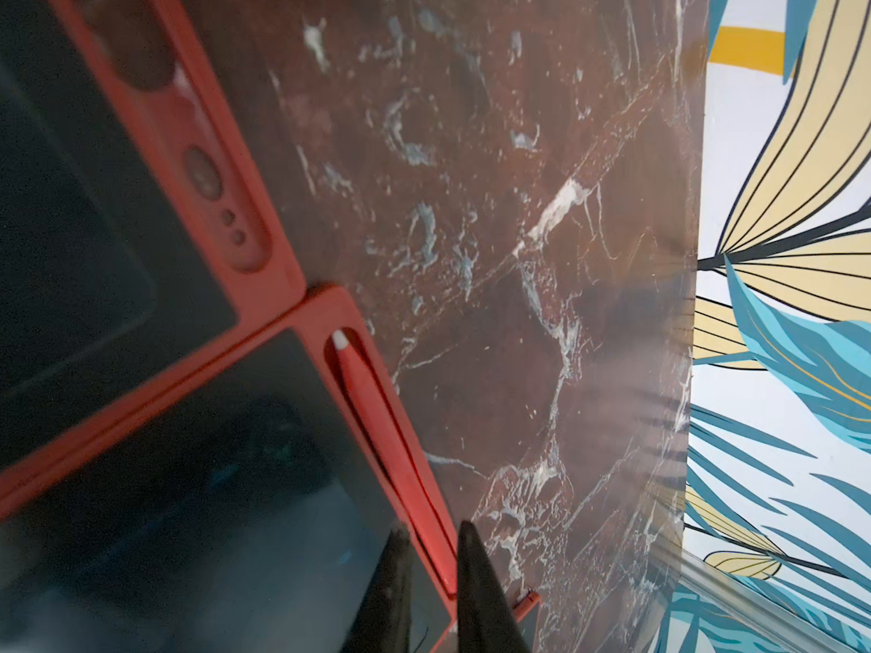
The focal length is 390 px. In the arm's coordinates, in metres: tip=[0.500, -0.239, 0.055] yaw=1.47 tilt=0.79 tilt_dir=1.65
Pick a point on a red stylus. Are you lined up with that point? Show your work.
Red stylus: pixel (374, 411)
Spot straight below the gripper: (372, 483)
Gap right in the image ≈ 0.002 m
Gap up in the image ≈ 0.021 m
Image right, in the arm's axes = (cos(yaw), sin(yaw)) = (cos(1.47), sin(1.47)) = (0.101, 0.995)
Image up, in the arm's axes = (-sin(yaw), cos(yaw)) = (-0.995, 0.101)
Move = gap right * image right + gap up * image up = 0.002 * (0.101, 0.995) + 0.021 * (-0.995, 0.101) = (-0.021, 0.004) m
Target = tip + move = (0.500, -0.239) + (-0.021, 0.004) = (0.479, -0.235) m
Length of the move = sqrt((-0.021)^2 + 0.004^2) = 0.021 m
Lined up (within 0.02 m)? 0.021 >= 0.02, so no
